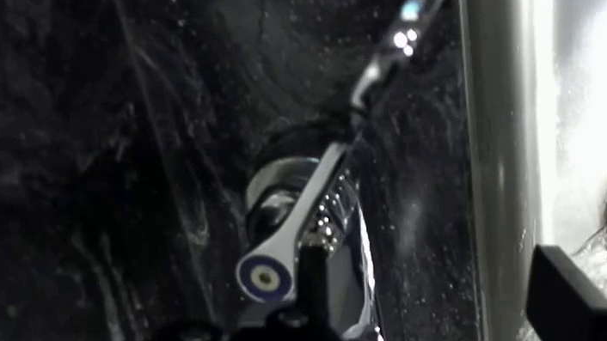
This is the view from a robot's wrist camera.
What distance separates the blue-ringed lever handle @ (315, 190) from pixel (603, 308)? 88 mm.
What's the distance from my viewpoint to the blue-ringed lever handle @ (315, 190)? 190 mm.
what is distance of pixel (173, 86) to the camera 241 mm.
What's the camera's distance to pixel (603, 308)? 127 mm.
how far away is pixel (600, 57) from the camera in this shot 324 mm.
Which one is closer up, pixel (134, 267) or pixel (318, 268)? Pixel (318, 268).
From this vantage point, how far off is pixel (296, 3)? 215 mm.
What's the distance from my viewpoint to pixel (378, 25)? 211 mm.
